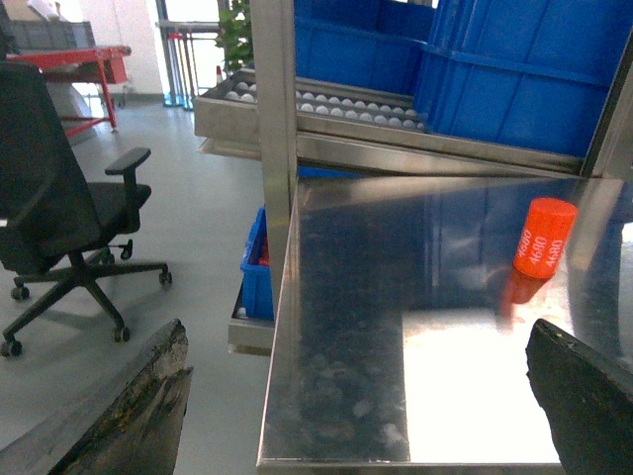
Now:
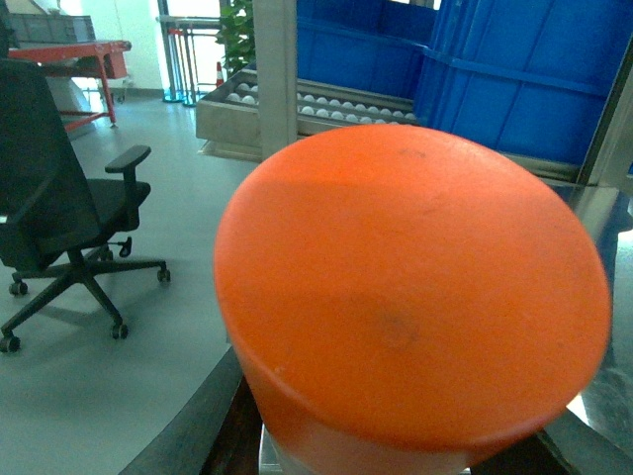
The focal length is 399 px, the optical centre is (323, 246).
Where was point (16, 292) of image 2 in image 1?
[17, 296]
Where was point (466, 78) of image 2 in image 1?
[466, 71]
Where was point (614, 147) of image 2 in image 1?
[617, 138]
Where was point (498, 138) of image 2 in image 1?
[500, 130]
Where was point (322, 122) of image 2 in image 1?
[322, 118]
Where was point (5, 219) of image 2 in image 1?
[5, 222]
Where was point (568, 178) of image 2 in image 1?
[571, 170]
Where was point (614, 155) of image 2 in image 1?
[618, 146]
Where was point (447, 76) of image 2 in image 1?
[447, 70]
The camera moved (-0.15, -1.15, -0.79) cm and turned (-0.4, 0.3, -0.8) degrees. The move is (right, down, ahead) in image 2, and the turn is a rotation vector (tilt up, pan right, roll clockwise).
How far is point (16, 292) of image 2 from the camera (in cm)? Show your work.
In image 1: (17, 296)
Lens distortion: small
Without the rotation = (17, 296) rotated by (0.4, -0.3, 0.8) degrees = (13, 289)
Disparity in x = 13 - 16 = -3 px, too small to triangulate
Estimated depth ~ 166.2 cm
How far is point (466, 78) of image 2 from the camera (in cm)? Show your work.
In image 1: (466, 71)
Lens distortion: small
Without the rotation = (466, 71) rotated by (0.4, -0.3, 0.8) degrees = (467, 70)
Disparity in y = 70 - 78 = -8 px, too small to triangulate
Estimated depth ~ 75.5 cm
